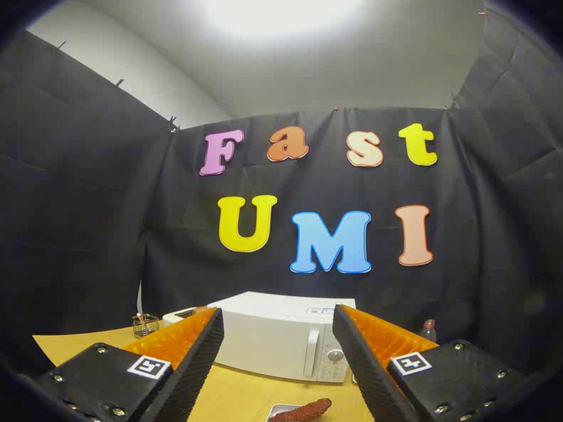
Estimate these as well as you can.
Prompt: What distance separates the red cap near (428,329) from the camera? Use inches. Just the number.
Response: 16.8

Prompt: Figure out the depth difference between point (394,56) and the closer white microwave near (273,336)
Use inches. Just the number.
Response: 44.8

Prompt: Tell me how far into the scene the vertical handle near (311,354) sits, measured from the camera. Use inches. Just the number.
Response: 17.8

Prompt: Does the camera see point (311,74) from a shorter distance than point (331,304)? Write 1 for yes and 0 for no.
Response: 0

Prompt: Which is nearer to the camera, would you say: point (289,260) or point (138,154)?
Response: point (289,260)

